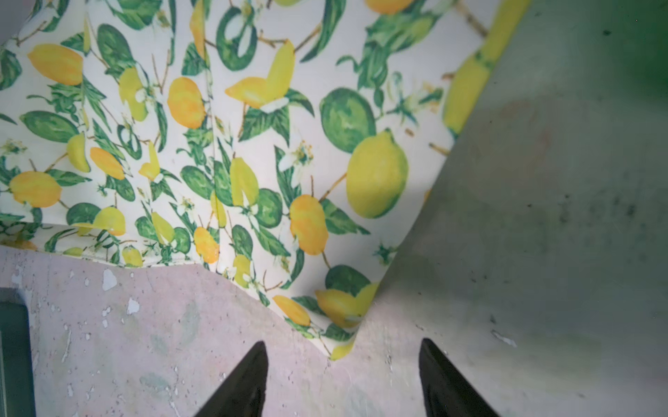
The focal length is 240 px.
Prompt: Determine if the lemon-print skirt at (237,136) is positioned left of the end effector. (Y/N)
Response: Y

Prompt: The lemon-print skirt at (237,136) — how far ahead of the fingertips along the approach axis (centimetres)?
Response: 4.9

